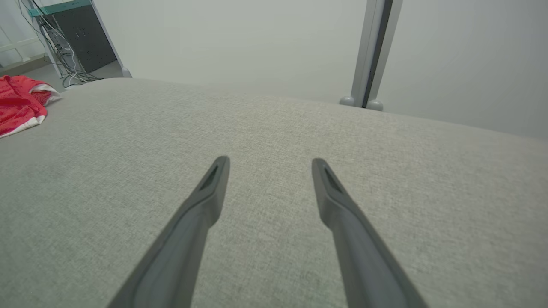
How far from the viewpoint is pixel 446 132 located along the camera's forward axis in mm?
236

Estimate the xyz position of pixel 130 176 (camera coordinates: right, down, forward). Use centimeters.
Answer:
(-13.6, 2.4, 19.8)

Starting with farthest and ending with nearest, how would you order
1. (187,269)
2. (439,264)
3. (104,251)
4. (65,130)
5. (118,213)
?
(65,130) → (118,213) → (104,251) → (439,264) → (187,269)

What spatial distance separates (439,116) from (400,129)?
1.166 ft

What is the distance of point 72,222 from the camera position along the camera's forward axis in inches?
6.45

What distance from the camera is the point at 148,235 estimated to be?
0.491 ft

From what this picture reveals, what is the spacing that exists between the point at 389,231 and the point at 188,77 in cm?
83.7

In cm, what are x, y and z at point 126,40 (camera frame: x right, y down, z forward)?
(-59.1, -44.7, 82.4)

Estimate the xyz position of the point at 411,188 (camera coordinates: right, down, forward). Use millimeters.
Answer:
(112, 31, 166)

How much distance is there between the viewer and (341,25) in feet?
1.543

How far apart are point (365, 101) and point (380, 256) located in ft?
1.863

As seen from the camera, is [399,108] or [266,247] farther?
[399,108]

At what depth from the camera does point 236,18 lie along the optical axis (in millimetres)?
569

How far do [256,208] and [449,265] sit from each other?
127 millimetres

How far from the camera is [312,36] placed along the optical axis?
0.512 m

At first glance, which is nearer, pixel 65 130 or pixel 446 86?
pixel 65 130

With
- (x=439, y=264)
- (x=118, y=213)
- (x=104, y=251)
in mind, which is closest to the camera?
(x=439, y=264)

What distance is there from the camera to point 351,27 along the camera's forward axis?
464mm

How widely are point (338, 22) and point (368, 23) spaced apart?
65 mm

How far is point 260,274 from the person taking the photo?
12.4 centimetres

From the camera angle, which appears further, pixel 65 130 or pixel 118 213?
pixel 65 130

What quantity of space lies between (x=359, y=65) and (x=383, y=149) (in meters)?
0.373

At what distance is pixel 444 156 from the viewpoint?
0.198 metres
